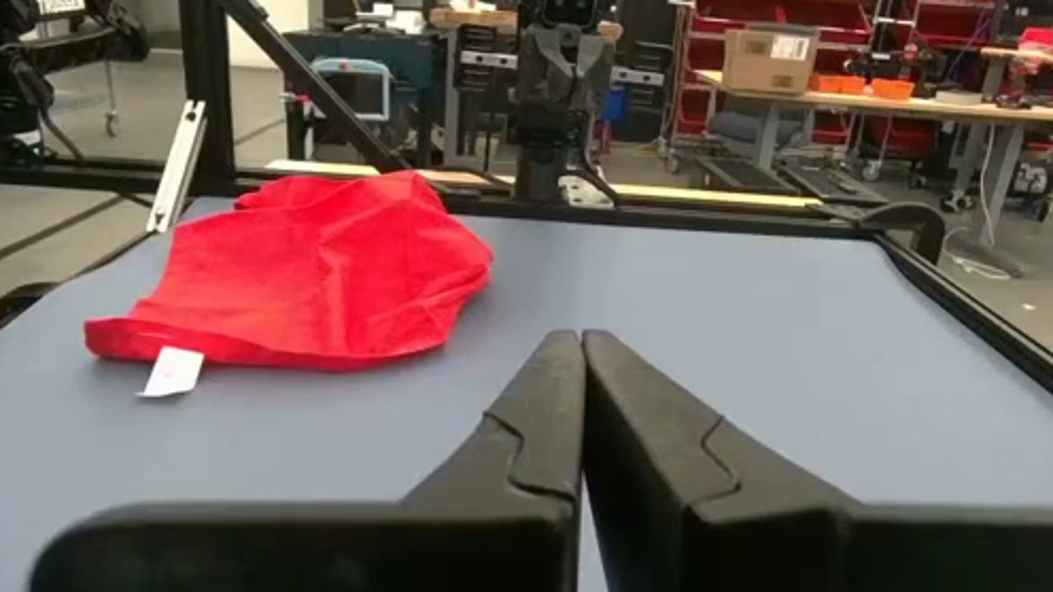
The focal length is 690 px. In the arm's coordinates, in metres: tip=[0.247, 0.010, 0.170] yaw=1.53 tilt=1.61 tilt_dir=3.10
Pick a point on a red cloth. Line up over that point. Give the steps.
Red cloth: pixel (319, 279)
Where the gripper would land: below the image
Error right in the image ≈ -0.152 m
Error up in the image ≈ 0.366 m
Image right, in the arm's axes = (cos(yaw), sin(yaw)) = (cos(1.53), sin(1.53)) = (0.041, 0.999)
Image up, in the arm's axes = (-sin(yaw), cos(yaw)) = (-0.999, 0.041)
Move = error right * image right + error up * image up = -0.152 * (0.041, 0.999) + 0.366 * (-0.999, 0.041) = (-0.372, -0.137) m
Target = tip + move = (0.247, 0.010) + (-0.372, -0.137) = (-0.125, -0.127) m
Length of the move = sqrt((-0.372)^2 + (-0.137)^2) = 0.396 m
Lined up before the move (within 0.02 m)? 0.396 >= 0.02, so no
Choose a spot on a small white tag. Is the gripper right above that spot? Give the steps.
Small white tag: pixel (173, 376)
Where the gripper would land: below the image
Error right in the image ≈ -0.213 m
Error up in the image ≈ 0.265 m
Image right, in the arm's axes = (cos(yaw), sin(yaw)) = (cos(1.53), sin(1.53)) = (0.041, 0.999)
Image up, in the arm's axes = (-sin(yaw), cos(yaw)) = (-0.999, 0.041)
Move = error right * image right + error up * image up = -0.213 * (0.041, 0.999) + 0.265 * (-0.999, 0.041) = (-0.273, -0.202) m
Target = tip + move = (0.247, 0.010) + (-0.273, -0.202) = (-0.026, -0.192) m
Length of the move = sqrt((-0.273)^2 + (-0.202)^2) = 0.340 m
Lined up (within 0.02 m)? 0.340 >= 0.02, so no
